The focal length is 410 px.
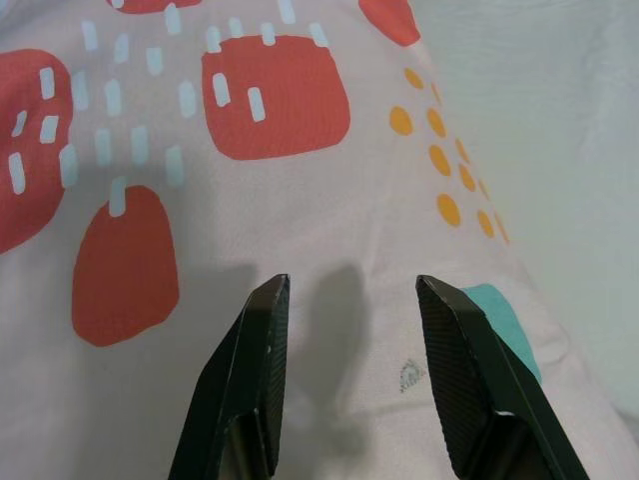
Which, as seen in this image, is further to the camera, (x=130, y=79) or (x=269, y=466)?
(x=130, y=79)

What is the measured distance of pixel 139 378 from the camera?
14.5 centimetres

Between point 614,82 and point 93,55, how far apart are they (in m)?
0.48

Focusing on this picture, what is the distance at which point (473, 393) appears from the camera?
7.6cm

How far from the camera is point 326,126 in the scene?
0.19 m

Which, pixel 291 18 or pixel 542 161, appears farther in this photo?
pixel 542 161

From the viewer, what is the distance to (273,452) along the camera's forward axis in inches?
3.06

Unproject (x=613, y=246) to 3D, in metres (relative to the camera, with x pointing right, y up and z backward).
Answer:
(0.262, -0.010, -0.357)

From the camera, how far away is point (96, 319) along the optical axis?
15.2 cm

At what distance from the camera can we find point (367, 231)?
0.17 meters

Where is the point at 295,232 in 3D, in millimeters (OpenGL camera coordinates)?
(-10, 1, -166)

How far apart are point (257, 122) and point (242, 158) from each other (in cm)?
1.9

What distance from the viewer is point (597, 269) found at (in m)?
0.35

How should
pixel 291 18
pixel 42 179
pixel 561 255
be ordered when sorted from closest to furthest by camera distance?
pixel 42 179, pixel 291 18, pixel 561 255

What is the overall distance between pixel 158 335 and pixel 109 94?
12.0cm

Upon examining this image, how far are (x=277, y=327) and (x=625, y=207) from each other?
0.41 metres

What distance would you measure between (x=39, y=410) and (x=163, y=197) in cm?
9.0

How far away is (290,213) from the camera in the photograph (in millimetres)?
168

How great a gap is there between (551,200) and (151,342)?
1.161 ft

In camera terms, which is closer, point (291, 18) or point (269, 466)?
point (269, 466)

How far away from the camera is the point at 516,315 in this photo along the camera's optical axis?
0.588 ft

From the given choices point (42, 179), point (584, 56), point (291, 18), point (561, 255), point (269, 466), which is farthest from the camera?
point (584, 56)

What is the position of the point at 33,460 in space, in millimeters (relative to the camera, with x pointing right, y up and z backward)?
(-96, -75, -134)
